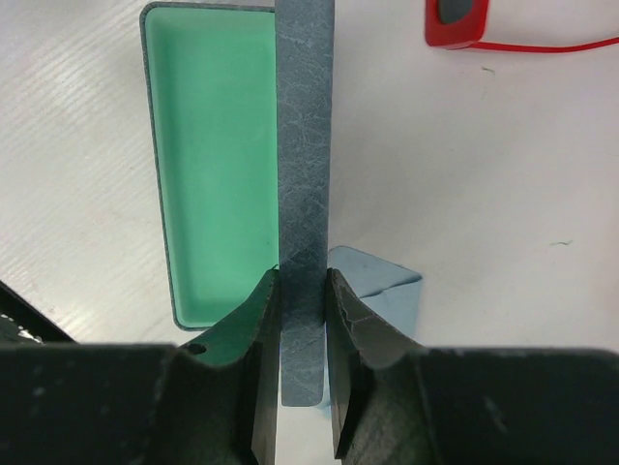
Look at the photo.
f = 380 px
(1) The spot at pixel (x=90, y=202) — depth? Use centimeters. Just the number.
Solution: 21.3
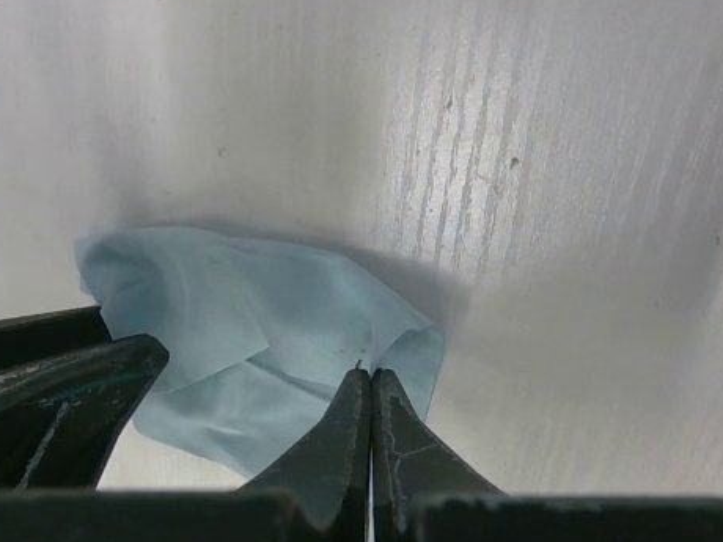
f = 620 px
(2) The spot at pixel (x=403, y=475) — depth? Use centimeters. Just the number.
Solution: 8.2
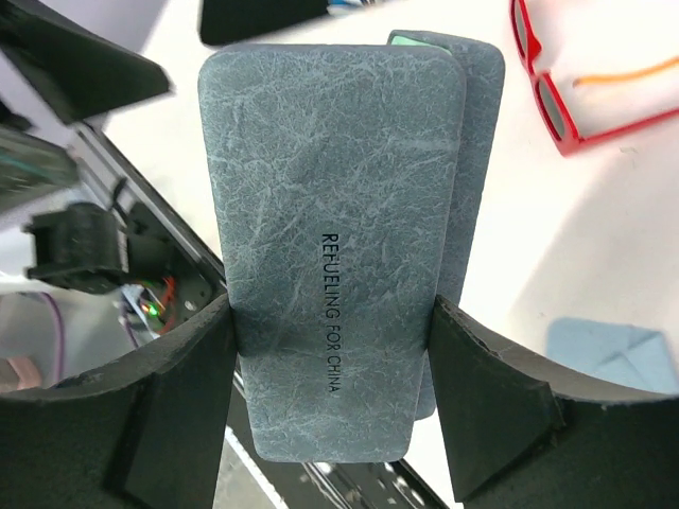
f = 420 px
(3) The spot at pixel (x=673, y=240) — depth? Use centimeters. Just the number.
Solution: 28.4
